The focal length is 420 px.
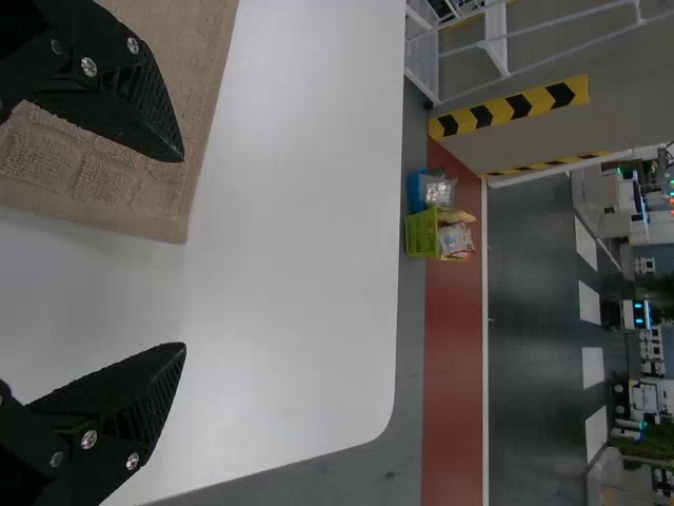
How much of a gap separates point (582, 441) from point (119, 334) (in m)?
6.277

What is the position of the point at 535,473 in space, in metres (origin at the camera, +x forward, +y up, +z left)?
(3.530, -1.923, -1.664)

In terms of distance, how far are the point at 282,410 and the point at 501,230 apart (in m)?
3.259

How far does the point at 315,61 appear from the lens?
0.361 metres

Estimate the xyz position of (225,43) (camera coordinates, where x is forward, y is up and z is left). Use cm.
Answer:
(28.8, 14.5, 8.1)

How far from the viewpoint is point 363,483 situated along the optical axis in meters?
1.661

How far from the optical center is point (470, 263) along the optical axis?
2706 mm

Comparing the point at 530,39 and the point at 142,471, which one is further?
the point at 530,39

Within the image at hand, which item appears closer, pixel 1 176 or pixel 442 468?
pixel 1 176

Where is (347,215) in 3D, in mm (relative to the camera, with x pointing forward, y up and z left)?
(376, 32, -5)

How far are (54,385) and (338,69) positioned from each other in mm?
330

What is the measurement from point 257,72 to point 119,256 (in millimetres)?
172

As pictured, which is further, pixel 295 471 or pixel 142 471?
pixel 295 471

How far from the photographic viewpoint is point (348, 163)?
1.261ft

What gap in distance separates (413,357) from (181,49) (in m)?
1.954

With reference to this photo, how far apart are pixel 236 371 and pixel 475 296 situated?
8.675 feet

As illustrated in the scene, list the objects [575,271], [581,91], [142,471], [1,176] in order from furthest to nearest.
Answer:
1. [575,271]
2. [581,91]
3. [142,471]
4. [1,176]

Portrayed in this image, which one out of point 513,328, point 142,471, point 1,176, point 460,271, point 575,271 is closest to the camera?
point 1,176

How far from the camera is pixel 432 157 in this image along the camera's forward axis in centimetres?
237.9

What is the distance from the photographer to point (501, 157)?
257.4 centimetres

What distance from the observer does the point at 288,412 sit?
30.2 cm

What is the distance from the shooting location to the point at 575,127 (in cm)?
215.9

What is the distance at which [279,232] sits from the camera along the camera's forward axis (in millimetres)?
312
